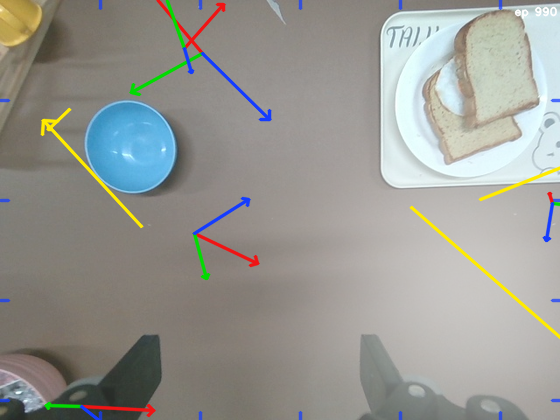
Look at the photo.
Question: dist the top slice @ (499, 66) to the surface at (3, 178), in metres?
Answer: 0.788

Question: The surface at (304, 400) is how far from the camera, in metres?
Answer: 0.613

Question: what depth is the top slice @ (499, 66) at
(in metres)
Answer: 0.469

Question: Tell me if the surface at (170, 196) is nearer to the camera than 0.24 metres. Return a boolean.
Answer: false

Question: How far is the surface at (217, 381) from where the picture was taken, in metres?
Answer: 0.610

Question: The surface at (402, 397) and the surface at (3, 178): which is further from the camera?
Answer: surface at (3, 178)

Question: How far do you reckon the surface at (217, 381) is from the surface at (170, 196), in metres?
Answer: 0.344

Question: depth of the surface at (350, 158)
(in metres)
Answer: 0.551

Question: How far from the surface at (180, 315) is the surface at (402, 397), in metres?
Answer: 0.551

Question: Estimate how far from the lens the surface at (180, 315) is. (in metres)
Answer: 0.593

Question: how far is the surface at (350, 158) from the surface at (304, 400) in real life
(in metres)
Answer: 0.438

